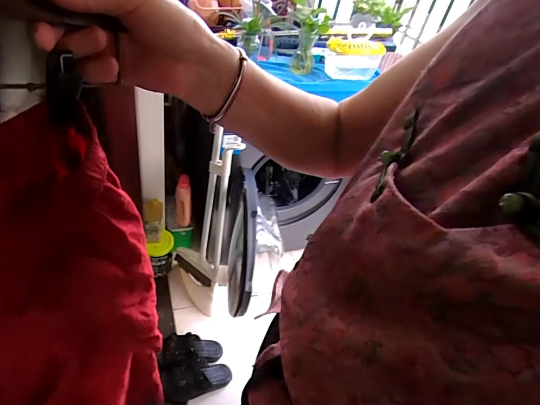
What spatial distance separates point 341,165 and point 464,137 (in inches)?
7.15

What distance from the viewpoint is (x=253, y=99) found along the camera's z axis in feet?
1.003

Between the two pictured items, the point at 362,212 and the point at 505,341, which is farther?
the point at 362,212

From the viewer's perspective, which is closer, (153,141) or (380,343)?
(380,343)

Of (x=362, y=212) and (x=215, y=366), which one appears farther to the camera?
(x=215, y=366)

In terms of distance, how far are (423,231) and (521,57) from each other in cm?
11.1

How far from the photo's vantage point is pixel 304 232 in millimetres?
1690

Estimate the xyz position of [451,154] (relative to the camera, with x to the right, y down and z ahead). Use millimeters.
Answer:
(108, -30, 235)

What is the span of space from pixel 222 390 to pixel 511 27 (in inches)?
51.42

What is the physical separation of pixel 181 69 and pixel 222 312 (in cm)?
124.0

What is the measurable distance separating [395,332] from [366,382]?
0.034 meters

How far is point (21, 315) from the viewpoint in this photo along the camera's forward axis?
0.250 meters

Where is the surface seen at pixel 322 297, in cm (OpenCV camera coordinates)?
(3.9, 7.5, 30.1)

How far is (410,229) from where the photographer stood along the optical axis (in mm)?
219

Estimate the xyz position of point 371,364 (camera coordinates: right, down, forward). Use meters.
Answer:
(0.058, 0.096, 0.232)

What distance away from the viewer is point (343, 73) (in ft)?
4.138

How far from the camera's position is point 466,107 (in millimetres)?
236

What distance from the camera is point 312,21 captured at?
116.5 cm

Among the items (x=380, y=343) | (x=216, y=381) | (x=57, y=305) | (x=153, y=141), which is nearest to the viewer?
(x=380, y=343)

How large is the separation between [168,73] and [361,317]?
0.716 ft

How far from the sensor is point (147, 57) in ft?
0.796

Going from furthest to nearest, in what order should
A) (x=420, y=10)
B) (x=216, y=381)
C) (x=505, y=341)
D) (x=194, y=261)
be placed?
(x=420, y=10) > (x=194, y=261) > (x=216, y=381) > (x=505, y=341)

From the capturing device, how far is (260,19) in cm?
116.1
